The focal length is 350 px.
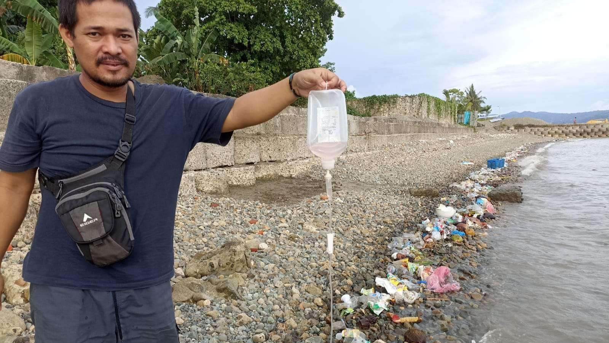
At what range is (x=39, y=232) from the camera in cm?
129

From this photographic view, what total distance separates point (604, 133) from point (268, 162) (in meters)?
62.3

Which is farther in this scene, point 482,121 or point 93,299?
point 482,121

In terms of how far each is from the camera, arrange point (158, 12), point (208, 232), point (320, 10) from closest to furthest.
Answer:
point (208, 232)
point (158, 12)
point (320, 10)

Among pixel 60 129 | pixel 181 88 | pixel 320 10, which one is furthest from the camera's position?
pixel 320 10

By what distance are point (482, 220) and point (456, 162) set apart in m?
8.76

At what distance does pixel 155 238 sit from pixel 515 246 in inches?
195

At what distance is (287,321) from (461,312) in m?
1.56

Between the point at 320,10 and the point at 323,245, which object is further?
the point at 320,10

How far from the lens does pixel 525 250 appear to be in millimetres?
4668

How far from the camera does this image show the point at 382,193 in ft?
23.1

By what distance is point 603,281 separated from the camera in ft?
12.8

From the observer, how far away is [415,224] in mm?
5172

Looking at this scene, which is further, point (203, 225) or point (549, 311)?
point (203, 225)

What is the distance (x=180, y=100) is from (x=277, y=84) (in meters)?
0.42

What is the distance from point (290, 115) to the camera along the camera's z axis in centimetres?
821

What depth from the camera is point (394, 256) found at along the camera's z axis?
156 inches

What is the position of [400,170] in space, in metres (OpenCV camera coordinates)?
(2.89, -0.04, 10.51)

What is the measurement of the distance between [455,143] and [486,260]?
22549 mm

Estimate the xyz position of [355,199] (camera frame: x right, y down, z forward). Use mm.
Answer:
(898, 495, 6203)

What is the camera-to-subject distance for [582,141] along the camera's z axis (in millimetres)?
39656

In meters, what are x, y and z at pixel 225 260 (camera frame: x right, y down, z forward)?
(-0.69, 0.78, 3.08)

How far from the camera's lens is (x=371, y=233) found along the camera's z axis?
464 centimetres
